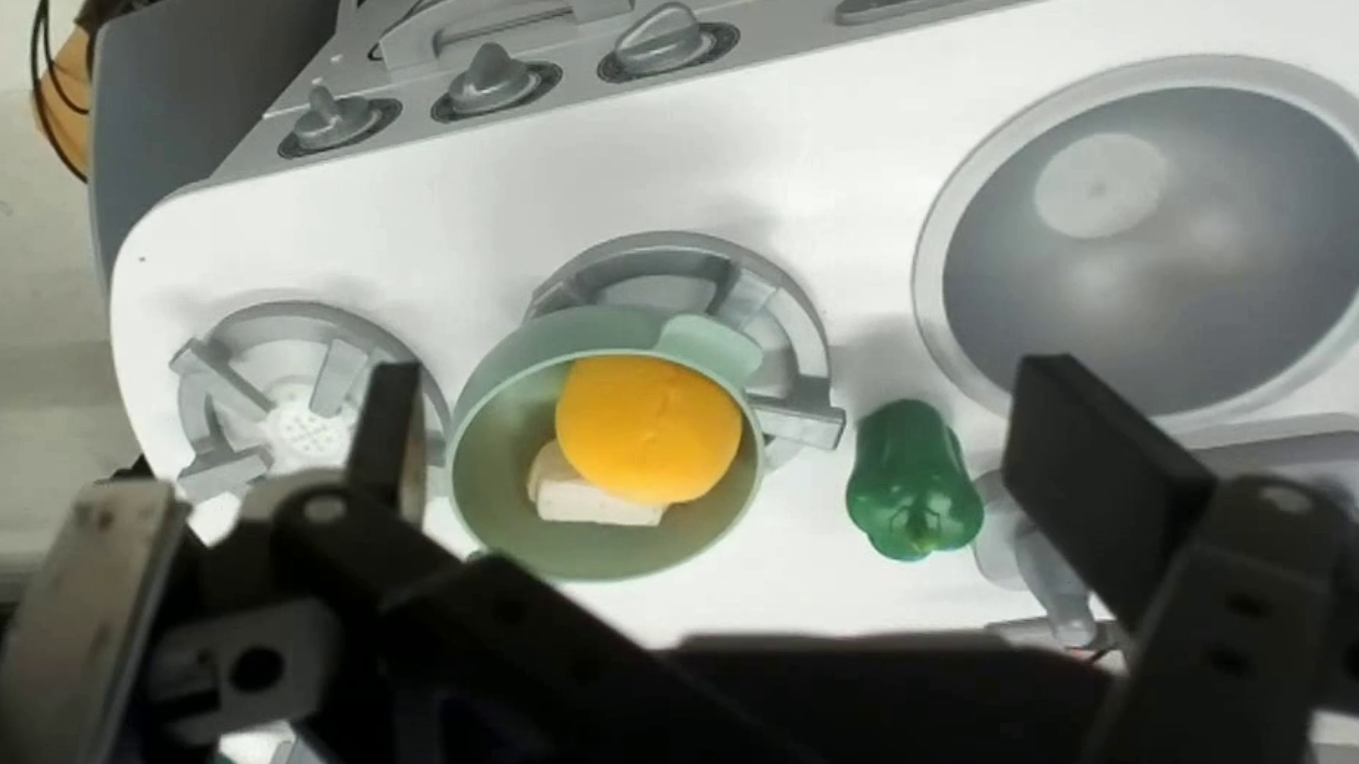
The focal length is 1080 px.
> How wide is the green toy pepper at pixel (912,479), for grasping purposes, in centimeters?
The green toy pepper at pixel (912,479): about 4.9 cm.
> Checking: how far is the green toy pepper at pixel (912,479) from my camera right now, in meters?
The green toy pepper at pixel (912,479) sits about 0.410 m away.
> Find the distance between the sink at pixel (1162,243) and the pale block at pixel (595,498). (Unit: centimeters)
Roughly 23.7 cm in a straight line.
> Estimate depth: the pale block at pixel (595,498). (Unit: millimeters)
The pale block at pixel (595,498) sits about 415 mm away.
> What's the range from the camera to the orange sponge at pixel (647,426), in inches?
It's roughly 14.9 in from the lens.
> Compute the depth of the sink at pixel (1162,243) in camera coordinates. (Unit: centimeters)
About 41.1 cm from the camera.
